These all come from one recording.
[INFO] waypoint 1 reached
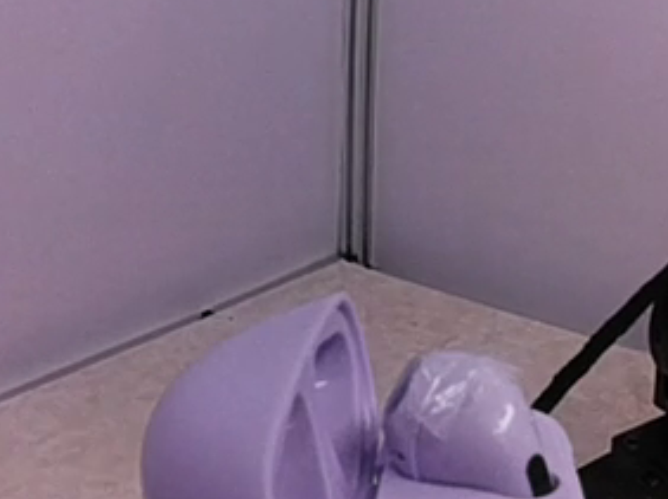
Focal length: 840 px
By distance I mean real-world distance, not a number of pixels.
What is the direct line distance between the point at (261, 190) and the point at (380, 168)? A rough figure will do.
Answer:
About 17 cm.
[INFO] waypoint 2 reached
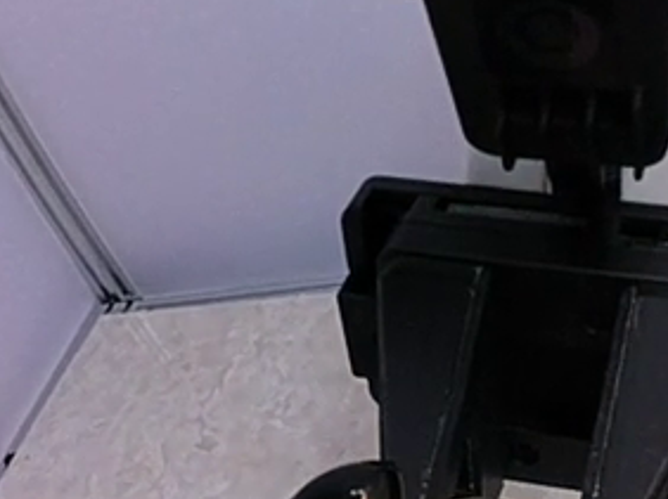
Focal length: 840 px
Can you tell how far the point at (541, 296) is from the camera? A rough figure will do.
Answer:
About 15 cm.
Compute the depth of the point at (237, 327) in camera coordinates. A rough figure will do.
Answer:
About 79 cm.
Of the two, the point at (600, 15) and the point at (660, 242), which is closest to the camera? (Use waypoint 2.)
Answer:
The point at (600, 15).
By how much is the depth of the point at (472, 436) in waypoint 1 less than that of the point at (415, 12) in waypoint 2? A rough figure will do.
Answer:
57 cm.
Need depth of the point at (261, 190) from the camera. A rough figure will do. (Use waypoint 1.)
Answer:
About 94 cm.
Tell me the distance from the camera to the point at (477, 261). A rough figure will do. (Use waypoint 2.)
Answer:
About 15 cm.
